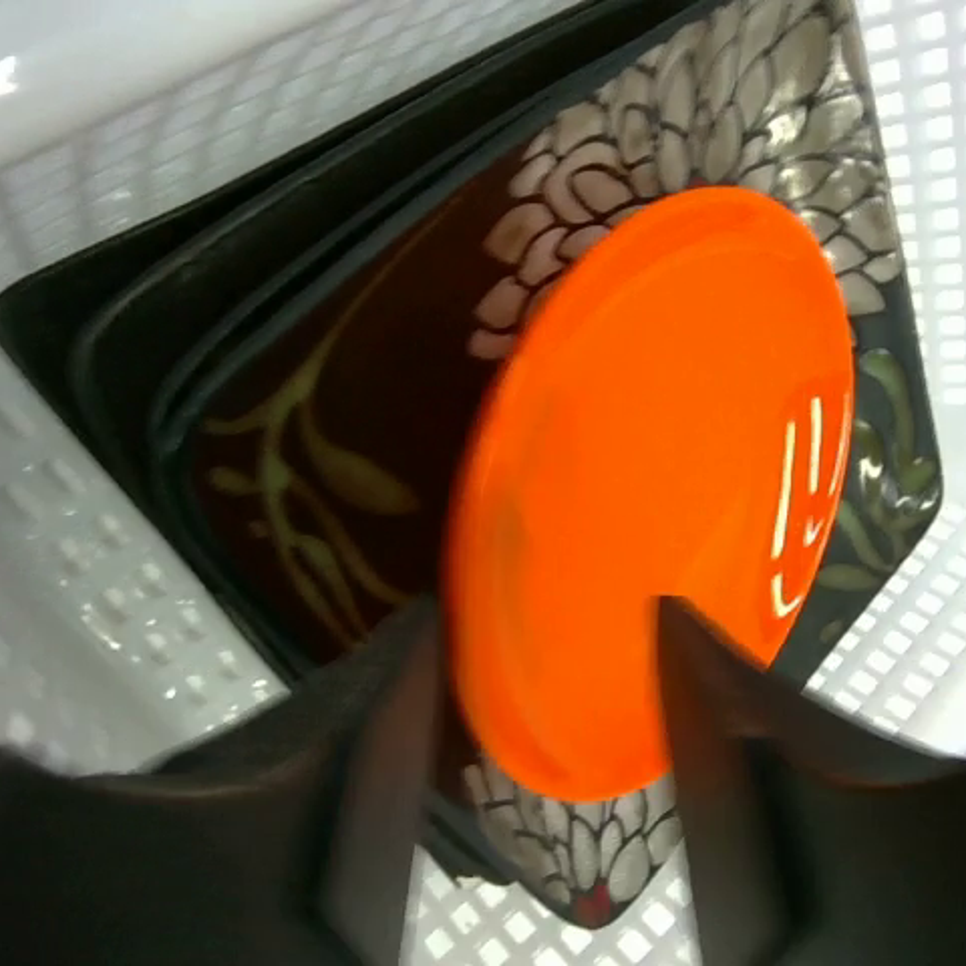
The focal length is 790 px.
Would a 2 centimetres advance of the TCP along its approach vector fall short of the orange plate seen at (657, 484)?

Yes.

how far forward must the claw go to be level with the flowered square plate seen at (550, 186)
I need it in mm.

68

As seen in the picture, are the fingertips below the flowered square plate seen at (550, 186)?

Yes.

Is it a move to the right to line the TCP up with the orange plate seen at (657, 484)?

Yes.

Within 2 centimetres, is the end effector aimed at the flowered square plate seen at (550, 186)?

No.

